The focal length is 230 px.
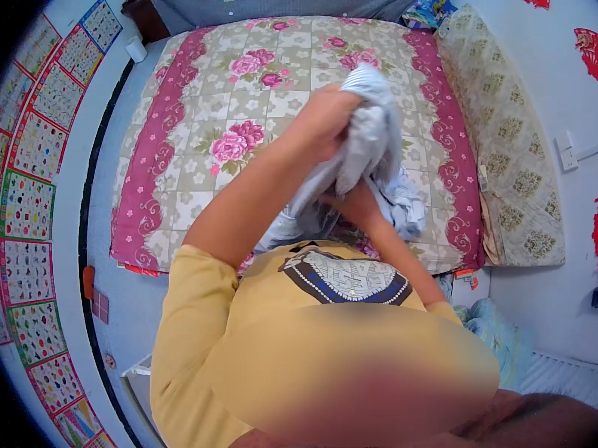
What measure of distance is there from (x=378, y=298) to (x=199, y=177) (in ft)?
3.32

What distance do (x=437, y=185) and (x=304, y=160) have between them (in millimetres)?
1084

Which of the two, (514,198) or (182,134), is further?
(182,134)

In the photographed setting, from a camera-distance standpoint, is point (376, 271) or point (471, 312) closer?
point (376, 271)

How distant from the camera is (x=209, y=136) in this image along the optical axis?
41.55 inches

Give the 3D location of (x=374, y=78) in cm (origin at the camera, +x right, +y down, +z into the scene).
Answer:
(8.5, -17.3, 22.1)

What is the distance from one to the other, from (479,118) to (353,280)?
131.7 cm

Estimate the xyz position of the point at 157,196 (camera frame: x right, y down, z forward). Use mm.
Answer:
(-743, -139, 1027)

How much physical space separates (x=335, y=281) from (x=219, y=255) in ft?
0.56

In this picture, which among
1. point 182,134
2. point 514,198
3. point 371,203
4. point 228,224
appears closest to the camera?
point 228,224

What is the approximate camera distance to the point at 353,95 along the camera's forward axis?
22.9 centimetres

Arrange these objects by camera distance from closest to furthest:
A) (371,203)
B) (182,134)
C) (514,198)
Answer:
(371,203) → (514,198) → (182,134)

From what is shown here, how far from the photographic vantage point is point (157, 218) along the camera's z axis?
39.97 inches

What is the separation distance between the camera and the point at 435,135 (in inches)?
42.49

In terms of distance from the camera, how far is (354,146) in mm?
266

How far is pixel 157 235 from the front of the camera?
99.3cm

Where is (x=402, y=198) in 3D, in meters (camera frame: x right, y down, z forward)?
(0.462, -0.114, 0.950)

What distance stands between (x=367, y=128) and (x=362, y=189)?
0.707ft

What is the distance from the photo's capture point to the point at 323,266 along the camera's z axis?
300mm

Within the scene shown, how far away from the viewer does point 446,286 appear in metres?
1.02

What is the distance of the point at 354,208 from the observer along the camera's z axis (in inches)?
18.35

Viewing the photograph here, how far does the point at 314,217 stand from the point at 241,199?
490 mm
